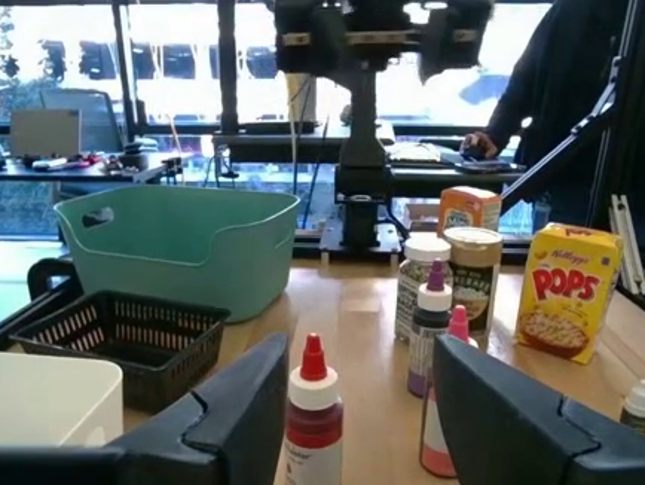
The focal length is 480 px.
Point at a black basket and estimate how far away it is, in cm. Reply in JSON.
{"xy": [156, 335], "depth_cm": 48.3}
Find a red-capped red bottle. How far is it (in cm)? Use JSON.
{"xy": [315, 406], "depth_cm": 26.5}
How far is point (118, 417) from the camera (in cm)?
29.6
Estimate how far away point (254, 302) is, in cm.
55.0
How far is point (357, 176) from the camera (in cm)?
70.5
